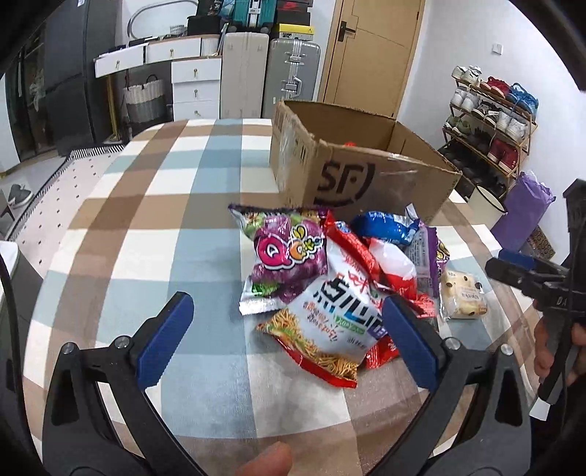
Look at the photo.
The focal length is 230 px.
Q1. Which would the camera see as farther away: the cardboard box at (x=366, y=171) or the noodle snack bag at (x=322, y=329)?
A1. cardboard box

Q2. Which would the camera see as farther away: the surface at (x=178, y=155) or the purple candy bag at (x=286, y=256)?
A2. surface at (x=178, y=155)

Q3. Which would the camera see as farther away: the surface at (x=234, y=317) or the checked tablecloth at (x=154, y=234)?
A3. checked tablecloth at (x=154, y=234)

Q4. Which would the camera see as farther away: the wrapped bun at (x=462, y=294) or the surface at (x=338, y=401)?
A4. wrapped bun at (x=462, y=294)

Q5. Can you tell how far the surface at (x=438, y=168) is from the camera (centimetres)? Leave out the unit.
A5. 23.8

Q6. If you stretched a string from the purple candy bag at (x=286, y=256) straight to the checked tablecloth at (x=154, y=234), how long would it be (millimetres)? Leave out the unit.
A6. 185

